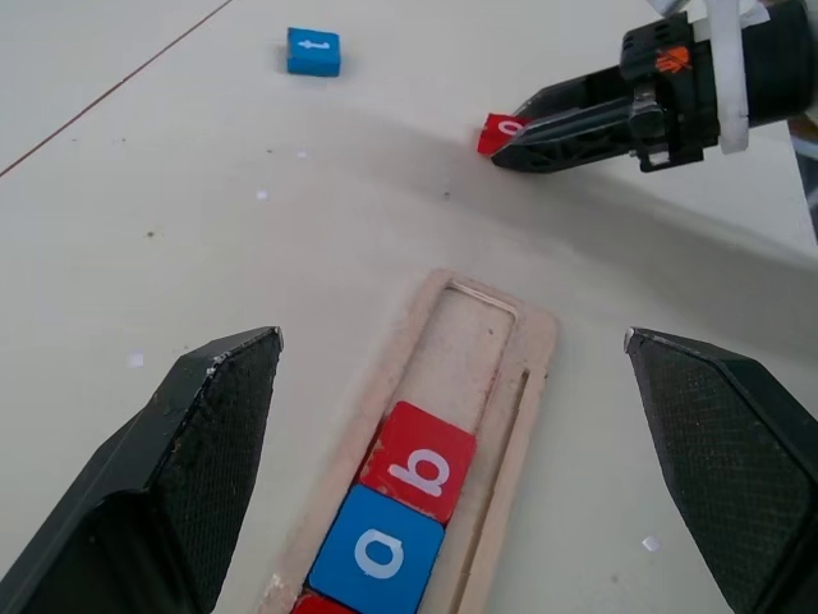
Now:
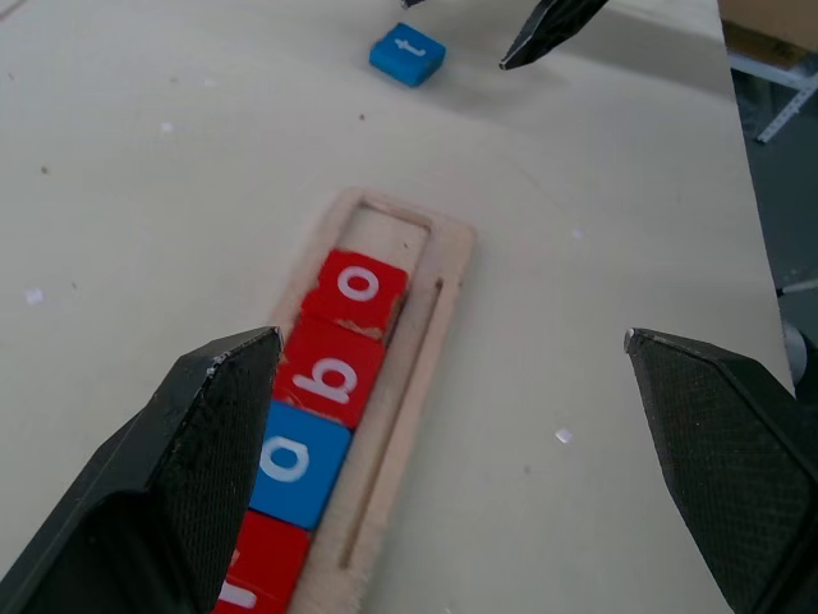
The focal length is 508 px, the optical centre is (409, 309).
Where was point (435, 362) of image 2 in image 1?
[522, 456]
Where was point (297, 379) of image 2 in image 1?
[392, 468]
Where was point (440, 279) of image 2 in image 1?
[526, 369]
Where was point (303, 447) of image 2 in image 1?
[398, 542]
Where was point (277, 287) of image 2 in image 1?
[369, 367]
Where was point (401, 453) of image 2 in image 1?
[491, 553]
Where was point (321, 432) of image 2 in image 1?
[414, 526]
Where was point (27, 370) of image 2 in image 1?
hidden
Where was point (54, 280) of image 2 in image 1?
[158, 347]
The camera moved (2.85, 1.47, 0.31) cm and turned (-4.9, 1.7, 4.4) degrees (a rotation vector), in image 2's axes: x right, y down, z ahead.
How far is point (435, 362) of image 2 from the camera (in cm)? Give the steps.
In image 1: (522, 456)
Lens distortion: small
Without the rotation = (522, 456) rotated by (4.9, -1.7, -4.4) degrees = (513, 401)
Disparity in x = 513 - 435 = 78 px
Pixels from centre = 513 - 409 = 104 px
Depth = (focal length * move right - pixels from centre * move ahead) / disparity = (508 * 2.85 - 104 * 0.31) / 78 = (1447.8 - 32.24) / 78 = 1415.56 / 78 = 18.1 cm
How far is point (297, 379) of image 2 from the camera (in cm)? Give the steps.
In image 1: (392, 468)
Lens distortion: small
Without the rotation = (392, 468) rotated by (4.9, -1.7, -4.4) degrees = (388, 423)
Disparity in x = 388 - 297 = 91 px
Pixels from centre = 388 - 409 = -21 px
Depth = (focal length * move right - pixels from centre * move ahead) / disparity = (508 * 2.85 - (-21) * 0.31) / 91 = (1447.8 - (-6.51)) / 91 = 1454.31 / 91 = 16.0 cm
